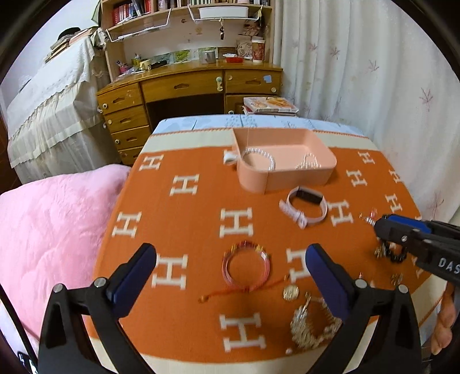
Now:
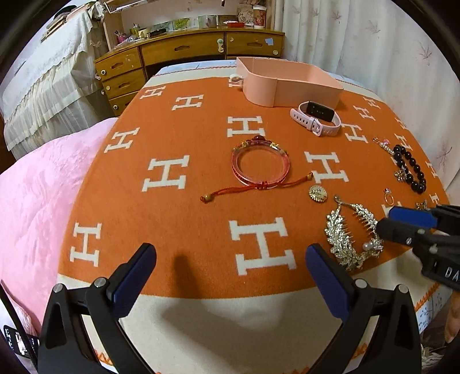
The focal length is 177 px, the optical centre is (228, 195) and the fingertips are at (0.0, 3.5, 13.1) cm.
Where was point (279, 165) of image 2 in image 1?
[262, 269]
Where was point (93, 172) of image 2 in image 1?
[104, 257]
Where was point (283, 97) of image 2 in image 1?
[273, 184]
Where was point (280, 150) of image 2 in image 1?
[264, 255]
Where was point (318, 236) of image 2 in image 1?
[284, 327]
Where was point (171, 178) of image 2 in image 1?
[174, 277]
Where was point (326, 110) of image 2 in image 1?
[315, 196]
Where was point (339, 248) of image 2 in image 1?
[299, 336]
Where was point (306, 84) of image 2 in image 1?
[297, 171]
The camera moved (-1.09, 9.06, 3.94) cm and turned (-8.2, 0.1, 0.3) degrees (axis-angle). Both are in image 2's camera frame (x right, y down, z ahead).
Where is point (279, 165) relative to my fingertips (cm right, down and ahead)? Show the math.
In image 1: (262, 269)
Lens distortion: too large to triangulate
Estimated depth ≈ 17.7 cm
Right of the camera ≈ 5.3 cm
Down from the camera ≈ -3.1 cm
From the fingertips = (right, down, depth) - fingertips = (5.3, -3.1, 17.7) - (0.0, 3.5, 13.1) = (5.3, -6.6, 4.6) cm
Between the fingers? no
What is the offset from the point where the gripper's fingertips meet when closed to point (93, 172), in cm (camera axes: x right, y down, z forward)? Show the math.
In image 1: (104, 257)
Lens distortion: too large to triangulate
Estimated depth ≈ 18.0 cm
Right of the camera ≈ -17.7 cm
Down from the camera ≈ -2.9 cm
From the fingertips = (right, down, depth) - fingertips = (-17.7, -2.9, 18.0) - (0.0, 3.5, 13.1) = (-17.7, -6.4, 4.9) cm
Between the fingers? no
